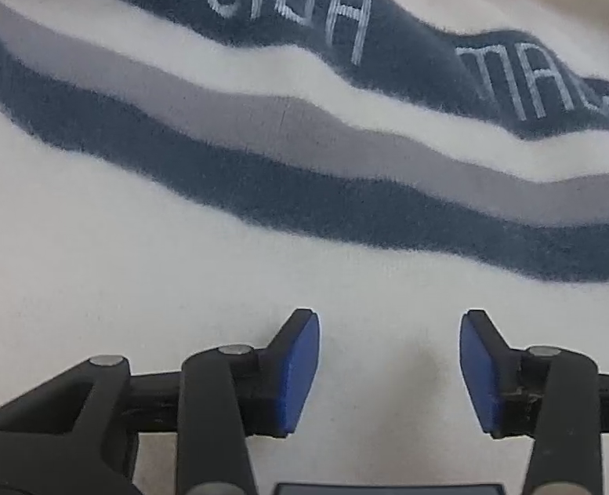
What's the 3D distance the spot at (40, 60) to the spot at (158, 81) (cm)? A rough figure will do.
5 cm
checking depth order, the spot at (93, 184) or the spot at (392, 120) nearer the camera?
the spot at (93, 184)
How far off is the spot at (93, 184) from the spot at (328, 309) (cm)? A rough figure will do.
9 cm
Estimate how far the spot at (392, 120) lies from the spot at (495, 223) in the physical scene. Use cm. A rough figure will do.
6 cm
